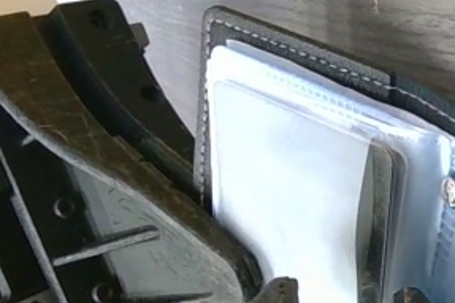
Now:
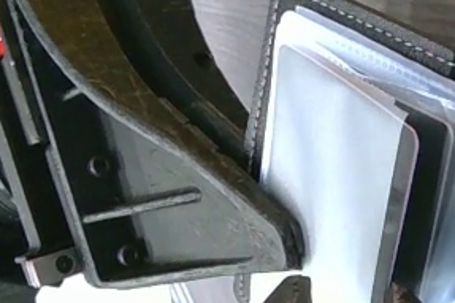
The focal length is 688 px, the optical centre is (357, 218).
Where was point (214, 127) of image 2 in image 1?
[165, 163]
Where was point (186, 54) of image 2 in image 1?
[133, 81]
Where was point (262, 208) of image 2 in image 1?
[215, 244]
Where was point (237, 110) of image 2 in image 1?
[186, 143]
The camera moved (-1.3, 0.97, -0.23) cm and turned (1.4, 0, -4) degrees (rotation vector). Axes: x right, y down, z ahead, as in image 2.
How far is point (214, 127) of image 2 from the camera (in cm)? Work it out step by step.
Match in image 1: (165, 163)
Lens distortion: small
With the camera's turn undone = (165, 163) rotated by (-1.4, 0, 4) degrees = (169, 167)
Parallax in x = 169 - 214 = -45 px
Pixels from centre = 169 - 357 = -188 px
Depth = (focal length * move right - pixels from centre * move ahead) / parallax = (688 * (-1.3) - (-188) * (-0.23)) / (-45) = (-894.4 - 43.24) / (-45) = -937.64 / (-45) = 20.8 cm
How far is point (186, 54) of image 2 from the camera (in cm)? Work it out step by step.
Match in image 1: (133, 81)
Lens distortion: small
With the camera's turn undone = (133, 81) rotated by (-1.4, 0, 4) degrees = (144, 83)
Parallax in x = 144 - 186 = -42 px
Pixels from centre = 144 - 357 = -213 px
Depth = (focal length * move right - pixels from centre * move ahead) / parallax = (688 * (-1.3) - (-213) * (-0.23)) / (-42) = (-894.4 - 48.99) / (-42) = -943.39 / (-42) = 22.5 cm
